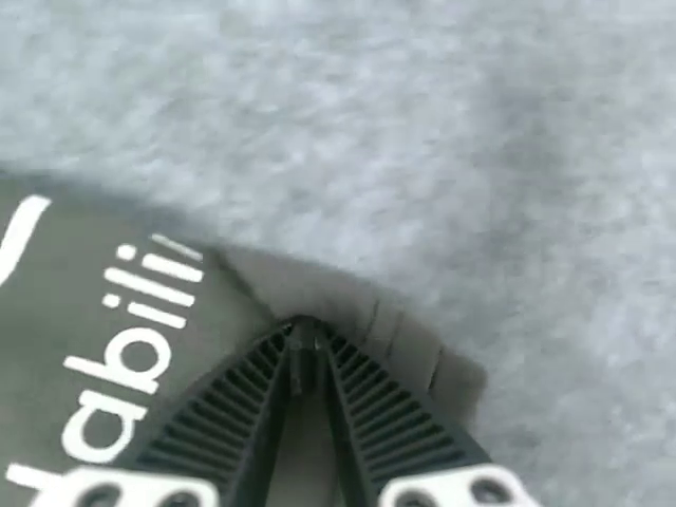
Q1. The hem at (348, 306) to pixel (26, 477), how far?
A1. 7.6 centimetres.

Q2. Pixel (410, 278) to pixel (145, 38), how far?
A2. 8.5 centimetres.

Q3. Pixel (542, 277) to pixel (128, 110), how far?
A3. 11.2 centimetres.

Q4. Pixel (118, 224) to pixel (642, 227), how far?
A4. 13.8 centimetres.

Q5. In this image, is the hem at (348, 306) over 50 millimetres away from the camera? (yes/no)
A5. Yes.

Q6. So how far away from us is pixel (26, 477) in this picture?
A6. 9.7 centimetres.

